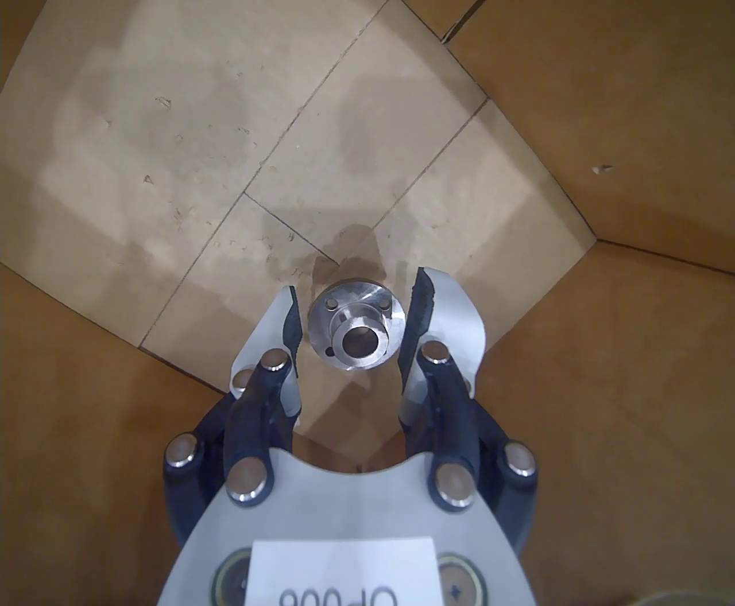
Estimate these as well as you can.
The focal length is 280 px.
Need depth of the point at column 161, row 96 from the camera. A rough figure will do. 11 cm
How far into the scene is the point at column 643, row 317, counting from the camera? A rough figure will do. 11 cm
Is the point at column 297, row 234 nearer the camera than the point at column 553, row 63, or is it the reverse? the point at column 553, row 63
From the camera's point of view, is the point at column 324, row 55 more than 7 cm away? yep
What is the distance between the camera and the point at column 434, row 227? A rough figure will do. 14 cm
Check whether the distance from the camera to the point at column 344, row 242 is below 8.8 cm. nope
